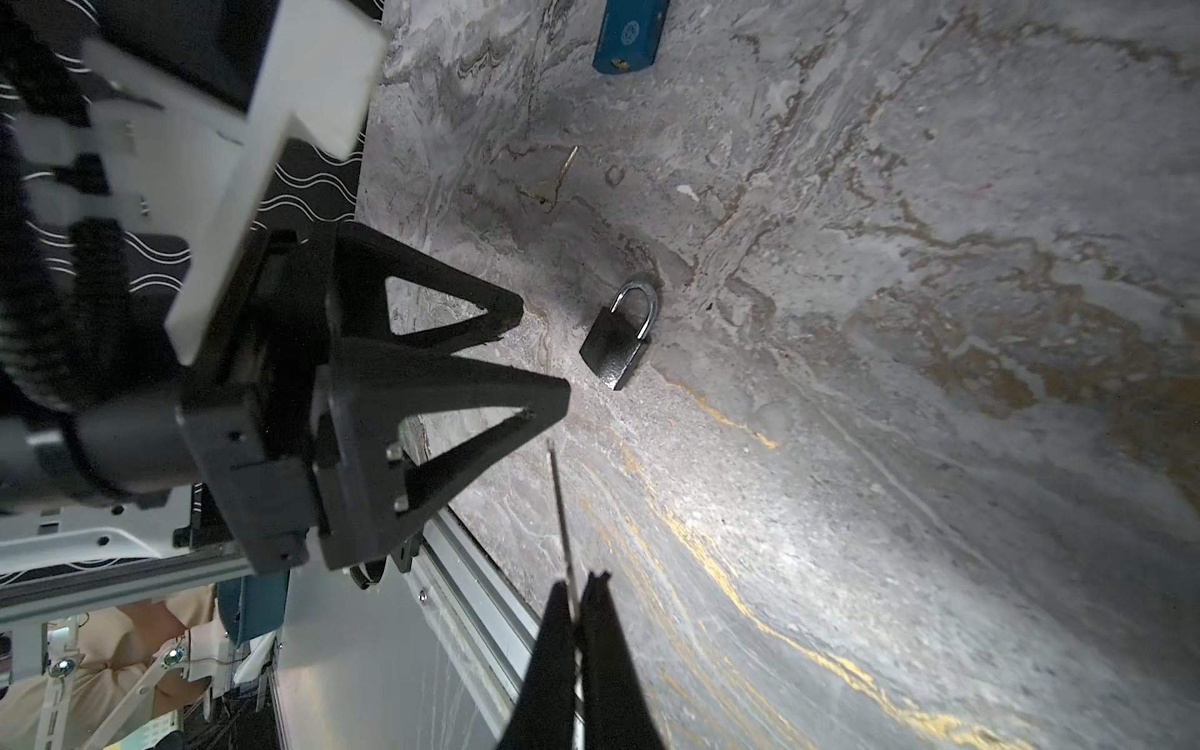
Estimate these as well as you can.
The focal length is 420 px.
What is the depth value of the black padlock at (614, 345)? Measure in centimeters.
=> around 21.1 centimeters
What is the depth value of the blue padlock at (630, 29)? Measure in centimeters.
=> around 20.9 centimeters
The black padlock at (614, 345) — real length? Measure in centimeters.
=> around 5.0 centimeters
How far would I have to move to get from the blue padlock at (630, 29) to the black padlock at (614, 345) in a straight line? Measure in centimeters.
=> around 14.7 centimeters
